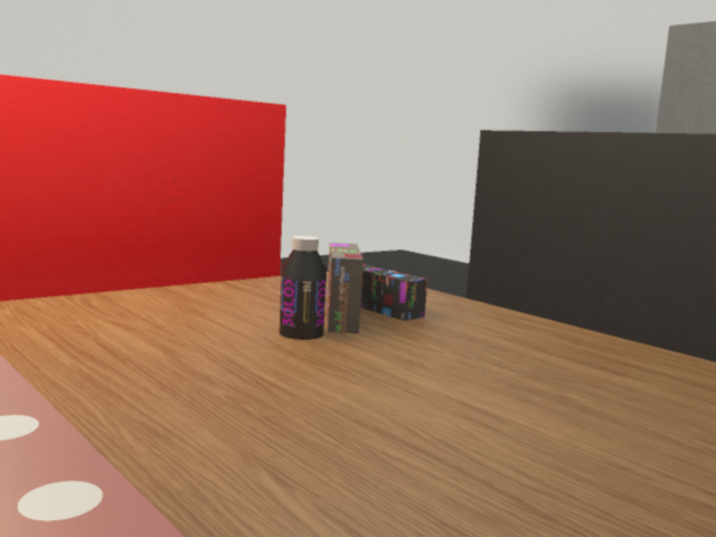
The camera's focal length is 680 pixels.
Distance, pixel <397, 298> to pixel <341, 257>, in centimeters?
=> Approximately 13cm
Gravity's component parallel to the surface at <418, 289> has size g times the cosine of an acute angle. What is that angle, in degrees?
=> Approximately 0°
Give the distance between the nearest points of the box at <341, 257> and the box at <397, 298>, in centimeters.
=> Approximately 1cm
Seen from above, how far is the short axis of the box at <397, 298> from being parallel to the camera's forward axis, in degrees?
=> Approximately 47°
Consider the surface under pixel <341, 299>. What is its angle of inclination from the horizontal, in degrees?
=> Approximately 90°
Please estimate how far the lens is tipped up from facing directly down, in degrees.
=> Approximately 80°
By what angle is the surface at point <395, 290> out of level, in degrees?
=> Approximately 90°
